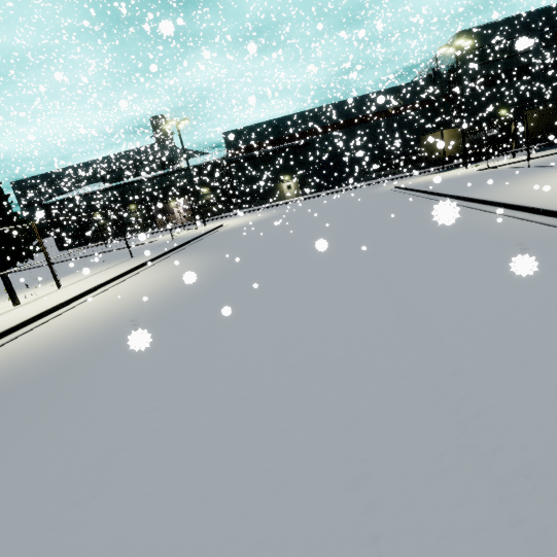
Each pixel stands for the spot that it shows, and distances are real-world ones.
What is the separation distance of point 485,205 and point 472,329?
9.60 m

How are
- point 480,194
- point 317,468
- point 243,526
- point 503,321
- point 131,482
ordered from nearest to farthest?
point 243,526, point 317,468, point 131,482, point 503,321, point 480,194

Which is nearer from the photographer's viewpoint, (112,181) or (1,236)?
(1,236)

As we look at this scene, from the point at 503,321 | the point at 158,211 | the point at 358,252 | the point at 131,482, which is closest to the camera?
the point at 131,482

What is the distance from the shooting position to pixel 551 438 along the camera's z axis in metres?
2.71

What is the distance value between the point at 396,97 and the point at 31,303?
45.1m

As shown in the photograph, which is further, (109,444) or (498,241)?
(498,241)

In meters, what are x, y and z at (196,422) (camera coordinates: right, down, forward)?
(-0.97, 1.70, 4.00)

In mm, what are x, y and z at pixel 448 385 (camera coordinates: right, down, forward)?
(1831, 1141, 3562)

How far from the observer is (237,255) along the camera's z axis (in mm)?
14129

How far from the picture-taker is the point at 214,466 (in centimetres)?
328

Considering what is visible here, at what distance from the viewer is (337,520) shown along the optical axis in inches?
98.9

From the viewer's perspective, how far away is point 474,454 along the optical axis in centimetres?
274

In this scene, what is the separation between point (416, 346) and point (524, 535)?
241cm

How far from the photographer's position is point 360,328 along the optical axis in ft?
17.3

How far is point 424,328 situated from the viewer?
4787 millimetres

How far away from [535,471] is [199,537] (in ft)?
8.55

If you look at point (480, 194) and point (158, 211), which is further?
point (158, 211)

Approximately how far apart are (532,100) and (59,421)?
54.6m

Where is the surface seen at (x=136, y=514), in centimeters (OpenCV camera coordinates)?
(-124, 205, 300)

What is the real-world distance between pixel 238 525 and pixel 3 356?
8.46 metres

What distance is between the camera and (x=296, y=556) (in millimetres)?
2353

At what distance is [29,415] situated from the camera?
513 cm
